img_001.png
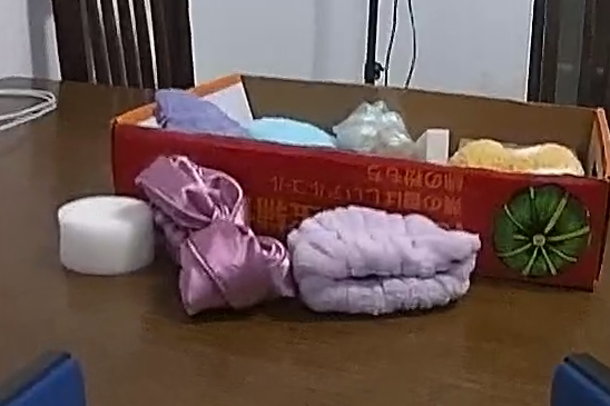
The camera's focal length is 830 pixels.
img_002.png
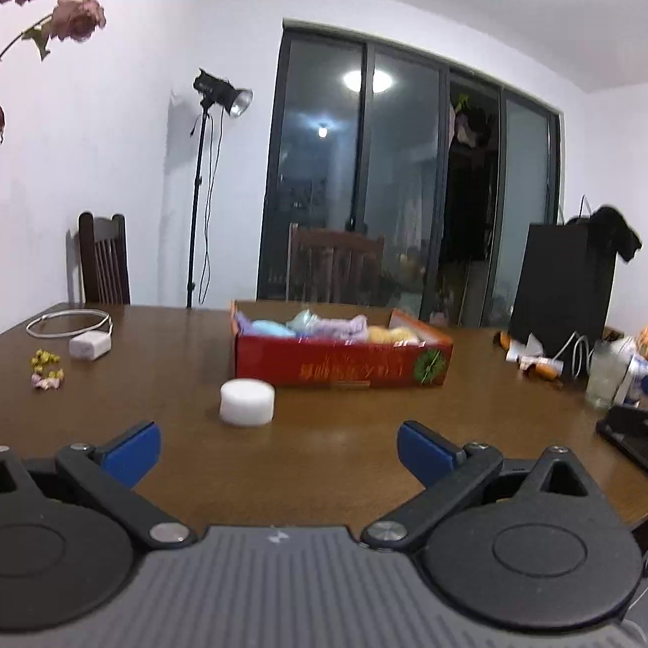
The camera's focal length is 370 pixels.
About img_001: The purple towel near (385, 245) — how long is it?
~4.1 inches

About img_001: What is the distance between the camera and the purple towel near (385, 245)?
~17.3 inches

